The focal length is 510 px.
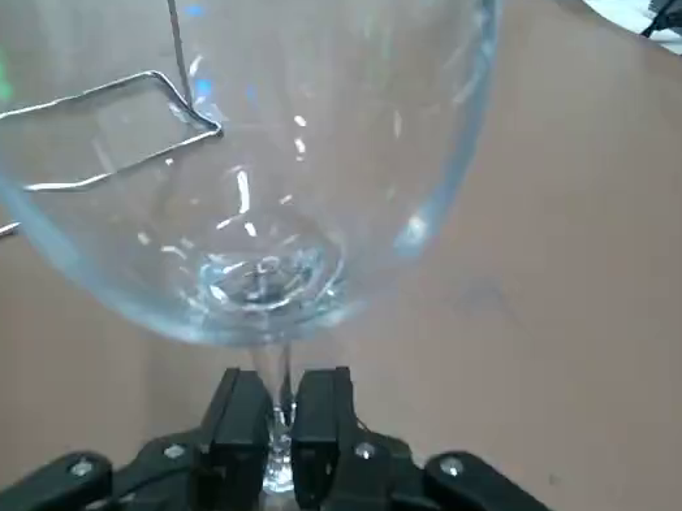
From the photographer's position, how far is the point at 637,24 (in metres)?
0.562

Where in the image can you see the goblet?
(236,159)

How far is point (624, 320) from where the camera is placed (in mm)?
228

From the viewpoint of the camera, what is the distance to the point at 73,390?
202mm

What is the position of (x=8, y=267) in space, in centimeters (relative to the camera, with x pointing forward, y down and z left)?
(25.9, 0.6, 17.7)

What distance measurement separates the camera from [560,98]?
0.403 metres

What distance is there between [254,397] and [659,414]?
0.516ft

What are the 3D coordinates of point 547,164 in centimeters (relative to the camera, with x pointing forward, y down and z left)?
(32.8, -5.9, -13.3)

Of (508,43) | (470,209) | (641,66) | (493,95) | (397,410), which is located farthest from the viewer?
(508,43)

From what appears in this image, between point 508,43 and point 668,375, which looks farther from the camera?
point 508,43

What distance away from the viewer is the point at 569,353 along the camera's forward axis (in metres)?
0.216

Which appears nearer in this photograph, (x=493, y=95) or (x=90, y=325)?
(x=90, y=325)

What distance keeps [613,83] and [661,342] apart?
283 millimetres

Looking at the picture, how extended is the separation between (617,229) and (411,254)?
114 mm

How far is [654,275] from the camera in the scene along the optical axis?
25.1cm

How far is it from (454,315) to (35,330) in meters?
0.192

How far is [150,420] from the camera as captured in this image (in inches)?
7.55

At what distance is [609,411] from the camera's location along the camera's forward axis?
19.5cm
